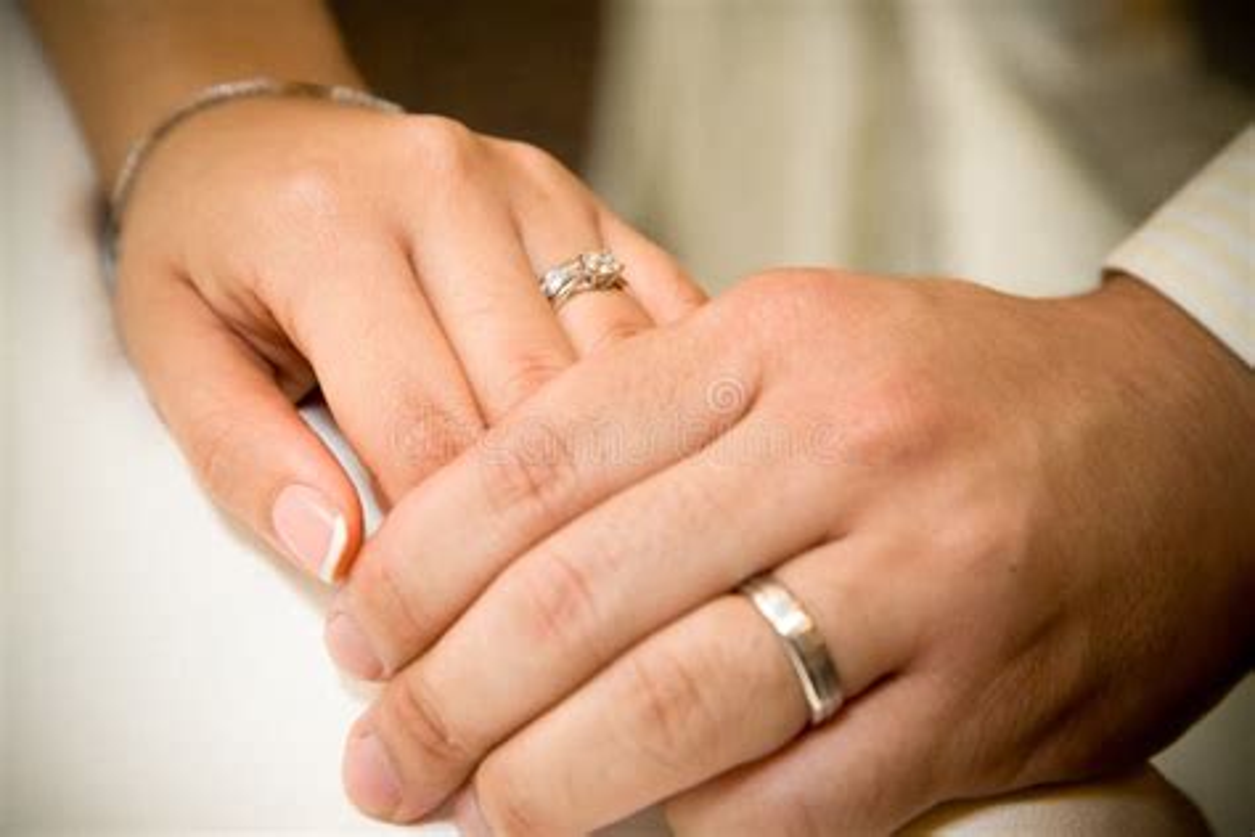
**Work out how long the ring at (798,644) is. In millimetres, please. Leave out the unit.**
21

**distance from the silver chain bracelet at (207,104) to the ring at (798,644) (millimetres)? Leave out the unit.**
151

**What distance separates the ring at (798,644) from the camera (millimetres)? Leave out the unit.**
195

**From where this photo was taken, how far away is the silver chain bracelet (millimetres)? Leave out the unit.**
266

